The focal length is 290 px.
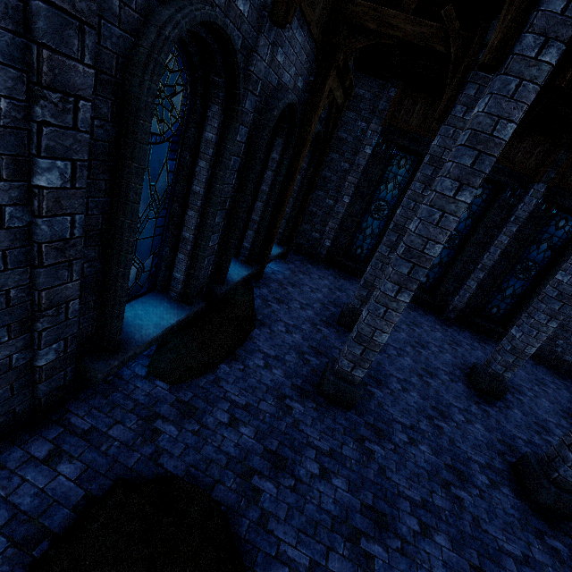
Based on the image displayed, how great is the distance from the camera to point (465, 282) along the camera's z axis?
37.6ft

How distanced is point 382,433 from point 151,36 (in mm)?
6279

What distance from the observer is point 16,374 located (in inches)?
115

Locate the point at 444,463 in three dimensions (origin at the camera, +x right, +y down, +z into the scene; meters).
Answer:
(2.81, 3.15, 5.07)

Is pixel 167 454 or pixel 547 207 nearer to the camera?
pixel 167 454

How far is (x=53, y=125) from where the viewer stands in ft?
7.16

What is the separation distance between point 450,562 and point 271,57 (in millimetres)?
7762

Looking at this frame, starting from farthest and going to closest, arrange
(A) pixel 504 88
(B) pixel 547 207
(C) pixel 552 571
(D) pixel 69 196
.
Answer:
(B) pixel 547 207 > (C) pixel 552 571 > (A) pixel 504 88 > (D) pixel 69 196

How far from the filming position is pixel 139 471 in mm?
3324

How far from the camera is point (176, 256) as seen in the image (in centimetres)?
512

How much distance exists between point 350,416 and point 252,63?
19.8ft

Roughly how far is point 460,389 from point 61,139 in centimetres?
913

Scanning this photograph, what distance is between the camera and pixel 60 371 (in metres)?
3.36

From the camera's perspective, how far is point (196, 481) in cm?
344

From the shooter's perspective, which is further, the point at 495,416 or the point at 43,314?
the point at 495,416

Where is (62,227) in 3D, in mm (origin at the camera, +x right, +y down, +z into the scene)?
(-2038, -533, 2604)

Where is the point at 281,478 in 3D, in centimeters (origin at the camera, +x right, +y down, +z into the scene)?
(-7, 258, 383)

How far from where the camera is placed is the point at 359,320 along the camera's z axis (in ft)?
16.6

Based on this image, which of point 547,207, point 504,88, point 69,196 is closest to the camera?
point 69,196

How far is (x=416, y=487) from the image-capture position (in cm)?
444

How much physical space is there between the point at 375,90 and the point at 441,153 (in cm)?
572

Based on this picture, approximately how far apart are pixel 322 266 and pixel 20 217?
10.9 metres
